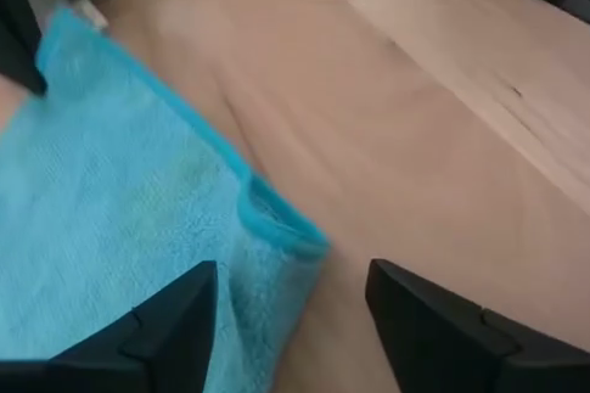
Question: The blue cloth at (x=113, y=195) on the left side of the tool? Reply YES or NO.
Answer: YES

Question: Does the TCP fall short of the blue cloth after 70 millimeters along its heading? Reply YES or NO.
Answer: NO

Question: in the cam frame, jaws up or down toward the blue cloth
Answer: up

